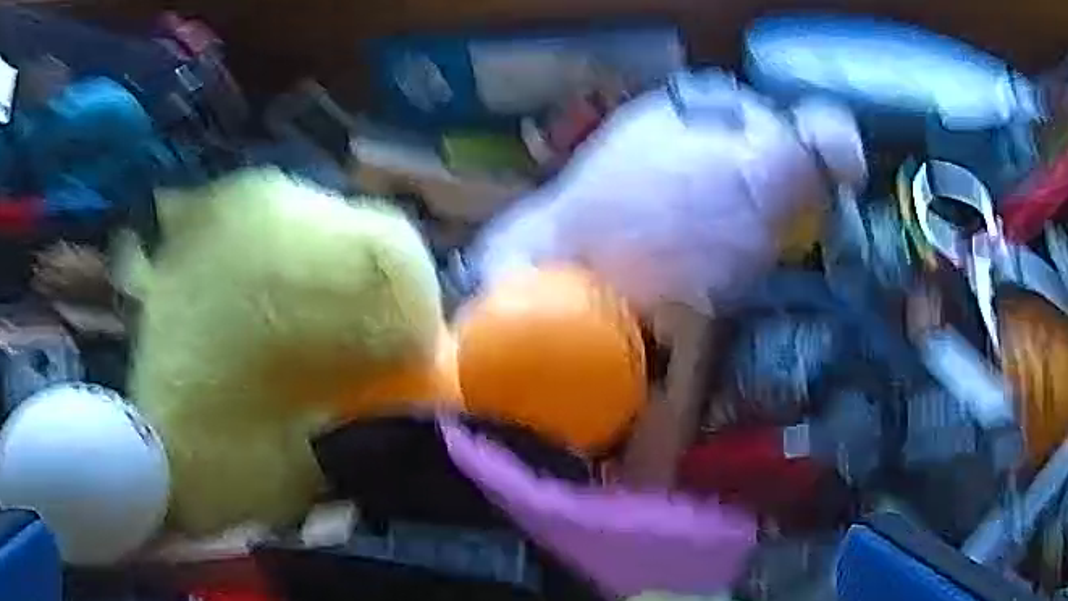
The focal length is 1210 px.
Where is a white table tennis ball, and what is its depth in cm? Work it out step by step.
Pixel: (78, 454)
Edge pixels: (11, 411), (157, 529)
Span in pixels = √((157 - 11)² + (529 - 411)²) = 188 px
Actual span ≈ 4.1 cm
Depth = focal length × actual span / span in pixels = 1210 × 4.1 / 188 = 26.4 cm
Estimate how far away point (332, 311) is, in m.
0.266
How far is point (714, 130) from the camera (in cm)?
28.4
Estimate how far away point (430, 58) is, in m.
0.348
